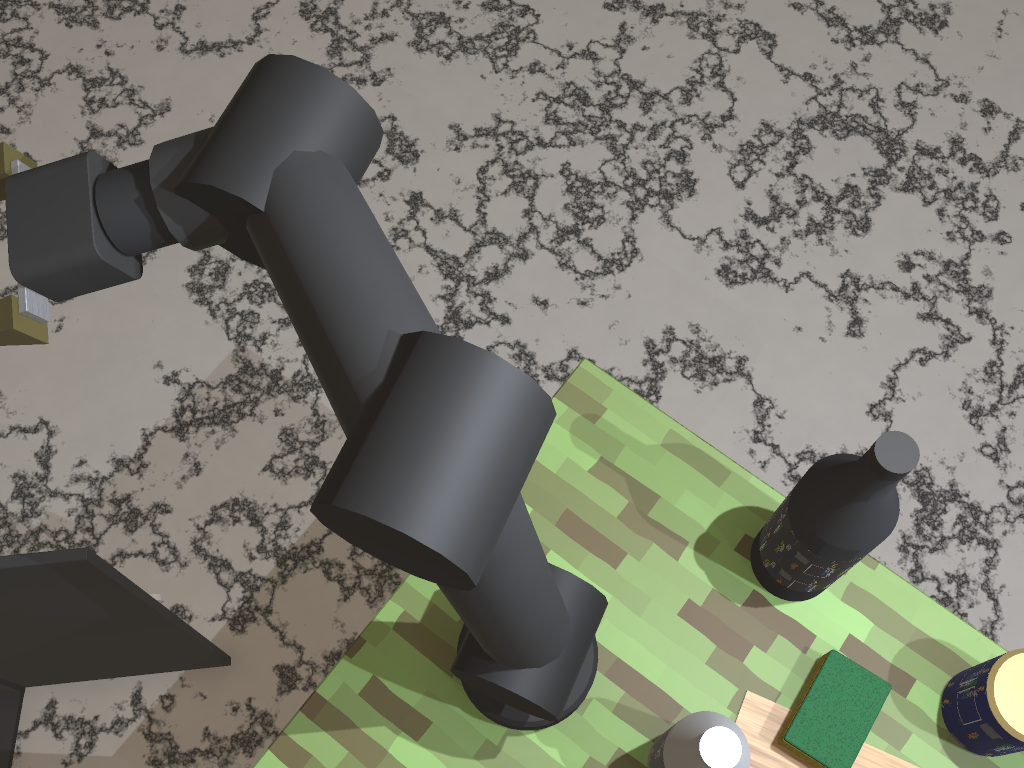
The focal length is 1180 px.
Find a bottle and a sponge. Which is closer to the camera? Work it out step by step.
Bottle: at (832, 518), depth ≈ 86.1 cm
Sponge: at (834, 712), depth ≈ 97.8 cm
Depths: 86.1 < 97.8
Closer: bottle
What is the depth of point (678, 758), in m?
0.866
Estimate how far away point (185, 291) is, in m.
2.199
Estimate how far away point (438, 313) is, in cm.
218.8
